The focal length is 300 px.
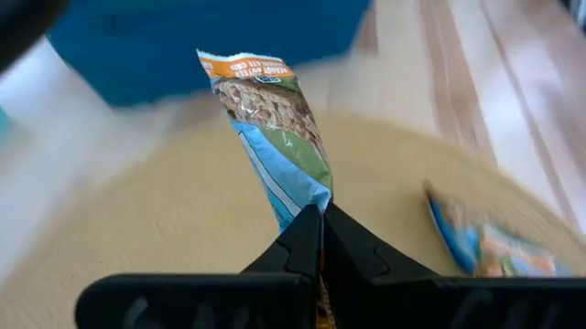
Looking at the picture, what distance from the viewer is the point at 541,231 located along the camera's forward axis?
195 millimetres

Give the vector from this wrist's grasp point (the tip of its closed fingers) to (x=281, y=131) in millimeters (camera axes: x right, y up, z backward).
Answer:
(-15, 33, -2)

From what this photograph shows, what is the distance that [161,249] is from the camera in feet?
0.612

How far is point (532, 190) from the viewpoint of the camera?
213mm

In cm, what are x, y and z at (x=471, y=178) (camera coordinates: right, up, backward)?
(12.9, -0.8, -21.7)

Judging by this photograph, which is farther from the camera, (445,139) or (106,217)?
(445,139)

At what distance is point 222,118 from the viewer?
0.809 ft

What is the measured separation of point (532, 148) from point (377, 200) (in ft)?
0.468

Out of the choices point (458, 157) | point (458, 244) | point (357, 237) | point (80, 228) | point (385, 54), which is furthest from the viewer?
point (385, 54)

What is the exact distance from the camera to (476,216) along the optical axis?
0.552 feet

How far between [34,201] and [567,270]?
32.5cm

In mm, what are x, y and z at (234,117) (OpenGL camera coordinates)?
(-23, 19, -114)

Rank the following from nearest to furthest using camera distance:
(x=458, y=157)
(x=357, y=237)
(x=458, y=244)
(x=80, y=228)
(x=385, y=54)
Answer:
(x=357, y=237)
(x=458, y=244)
(x=80, y=228)
(x=458, y=157)
(x=385, y=54)

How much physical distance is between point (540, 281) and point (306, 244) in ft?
0.153

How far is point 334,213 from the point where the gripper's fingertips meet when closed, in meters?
0.015

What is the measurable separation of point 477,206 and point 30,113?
1.170ft

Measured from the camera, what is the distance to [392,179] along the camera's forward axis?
0.214 m

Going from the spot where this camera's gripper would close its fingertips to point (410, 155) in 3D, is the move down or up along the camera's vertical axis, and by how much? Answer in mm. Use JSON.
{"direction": "up", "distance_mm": 28}

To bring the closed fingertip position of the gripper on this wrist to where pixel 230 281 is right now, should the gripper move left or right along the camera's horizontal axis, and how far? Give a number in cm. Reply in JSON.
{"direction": "left", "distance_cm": 1.8}

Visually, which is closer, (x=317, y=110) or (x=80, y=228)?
(x=80, y=228)

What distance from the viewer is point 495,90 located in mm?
275

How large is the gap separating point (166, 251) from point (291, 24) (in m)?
0.197

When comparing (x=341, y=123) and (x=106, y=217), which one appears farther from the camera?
(x=341, y=123)

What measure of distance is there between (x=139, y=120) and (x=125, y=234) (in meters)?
0.099

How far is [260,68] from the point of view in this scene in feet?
0.407

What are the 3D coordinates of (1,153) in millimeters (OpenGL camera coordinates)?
(-221, 10, -221)

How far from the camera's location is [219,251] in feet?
0.610
